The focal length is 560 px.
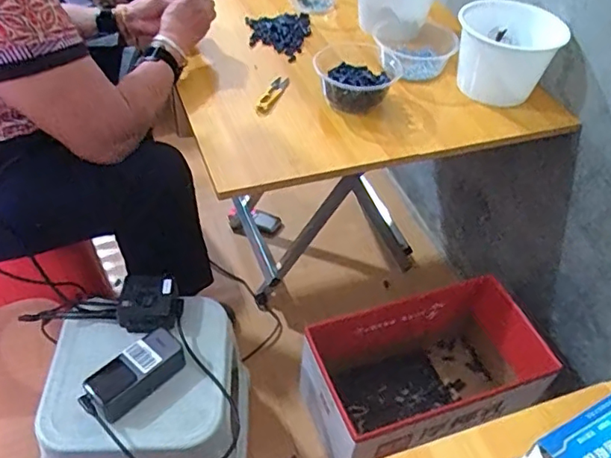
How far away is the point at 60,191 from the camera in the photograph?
0.86 m

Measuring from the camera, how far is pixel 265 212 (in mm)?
1395

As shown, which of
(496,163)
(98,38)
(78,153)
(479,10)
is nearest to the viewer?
(78,153)

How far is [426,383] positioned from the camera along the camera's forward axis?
1087 millimetres

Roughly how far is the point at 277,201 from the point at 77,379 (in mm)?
703

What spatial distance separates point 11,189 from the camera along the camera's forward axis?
835 millimetres

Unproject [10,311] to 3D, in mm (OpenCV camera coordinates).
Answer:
(-616, 173, 1176)

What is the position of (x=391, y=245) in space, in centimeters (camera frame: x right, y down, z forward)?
(19.6, 3.8, 127.7)

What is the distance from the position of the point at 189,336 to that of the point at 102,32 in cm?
59.8

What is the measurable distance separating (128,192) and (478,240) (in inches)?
29.71

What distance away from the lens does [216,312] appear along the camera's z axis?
36.22 inches

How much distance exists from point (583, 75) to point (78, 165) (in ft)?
2.60

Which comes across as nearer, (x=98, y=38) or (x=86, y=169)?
(x=86, y=169)

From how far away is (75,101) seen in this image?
78.5cm

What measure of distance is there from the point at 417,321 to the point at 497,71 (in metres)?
0.46

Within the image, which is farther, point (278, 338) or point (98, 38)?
point (278, 338)

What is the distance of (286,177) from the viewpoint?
2.537 ft

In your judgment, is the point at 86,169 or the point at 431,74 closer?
the point at 86,169

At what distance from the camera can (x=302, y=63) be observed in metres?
1.01

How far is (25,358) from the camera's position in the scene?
44.41 inches

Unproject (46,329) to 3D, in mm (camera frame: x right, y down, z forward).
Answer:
(-474, 184, 1031)

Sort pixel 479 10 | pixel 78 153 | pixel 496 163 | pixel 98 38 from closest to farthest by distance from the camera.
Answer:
pixel 78 153, pixel 479 10, pixel 98 38, pixel 496 163

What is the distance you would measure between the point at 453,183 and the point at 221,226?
23.08 inches
